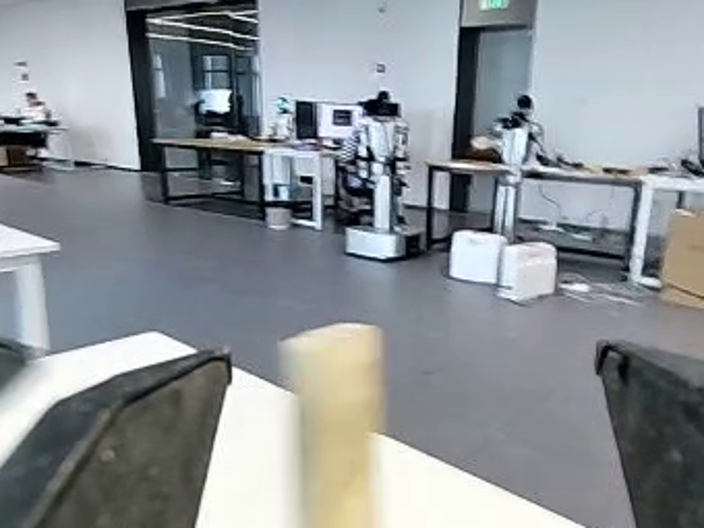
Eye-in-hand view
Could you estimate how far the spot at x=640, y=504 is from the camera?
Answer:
The depth of the spot at x=640, y=504 is 3.1 inches.
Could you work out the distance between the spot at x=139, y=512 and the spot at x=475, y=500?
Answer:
Measured point to point, the spot at x=139, y=512 and the spot at x=475, y=500 are 17.7 inches apart.
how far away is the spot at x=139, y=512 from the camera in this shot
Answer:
Relative to the camera, the spot at x=139, y=512 sits at a depth of 3.0 inches.
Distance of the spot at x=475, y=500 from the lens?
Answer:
The distance from the camera to the spot at x=475, y=500 is 18.8 inches.
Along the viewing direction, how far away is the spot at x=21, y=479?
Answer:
Seen from the camera, the spot at x=21, y=479 lies at a depth of 2.6 inches.
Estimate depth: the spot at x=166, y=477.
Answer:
From the viewpoint of this photo, the spot at x=166, y=477 is 3.2 inches away.
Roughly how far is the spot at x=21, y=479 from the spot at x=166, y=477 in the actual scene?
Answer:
The straight-line distance between the spot at x=21, y=479 and the spot at x=166, y=477 is 0.8 inches.
